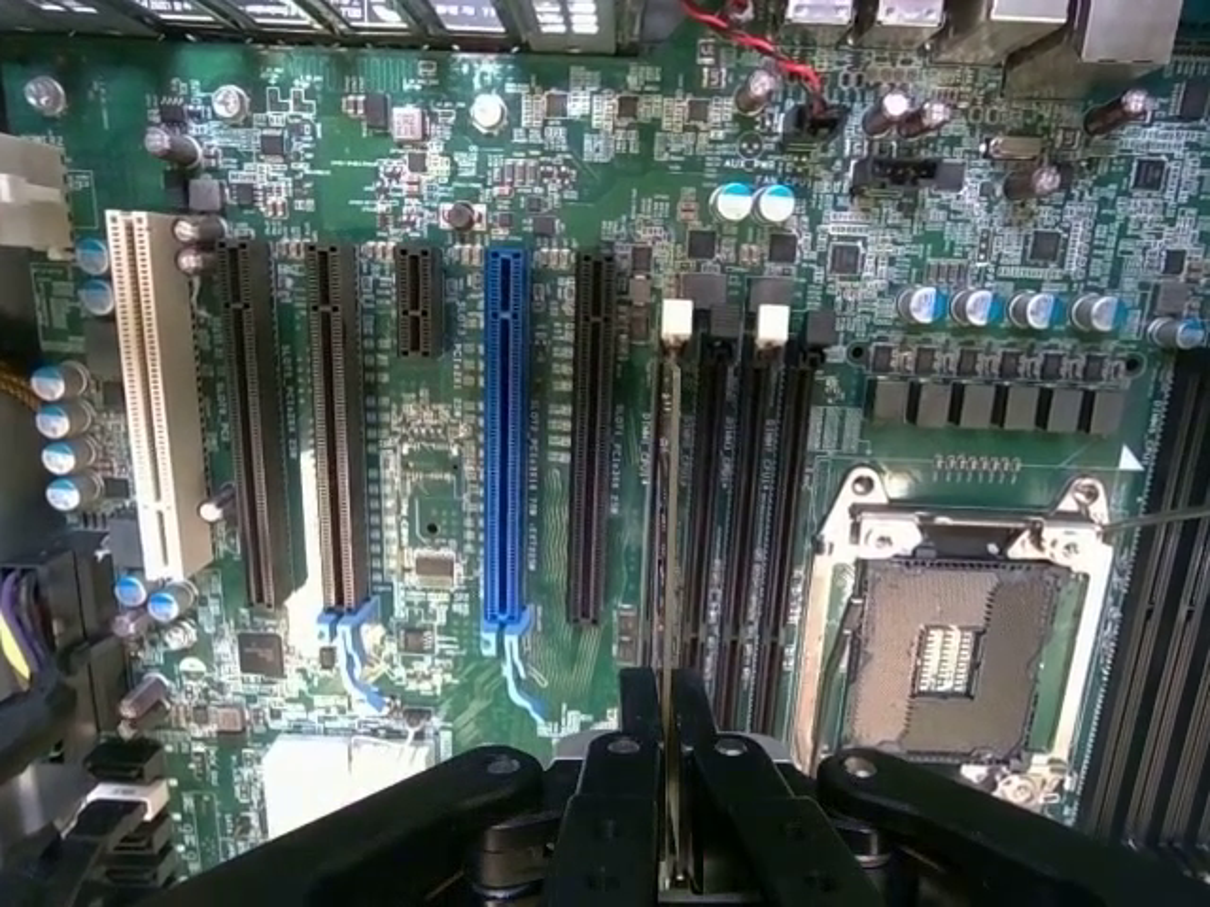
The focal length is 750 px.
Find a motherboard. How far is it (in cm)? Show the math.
Position in the image: (477, 382)
Endpoints: (43, 457), (1160, 432)
Size in pixels = sqrt((1160 - 43)^2 + (457 - 432)^2) = 1117 px
Physical size ≈ 27.2 cm
Depth = focal length * physical size / size in pixels = 750 * 27.2 / 1117 = 18.3 cm
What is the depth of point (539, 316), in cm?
17.7
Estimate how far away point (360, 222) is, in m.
0.173
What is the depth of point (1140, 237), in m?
0.170
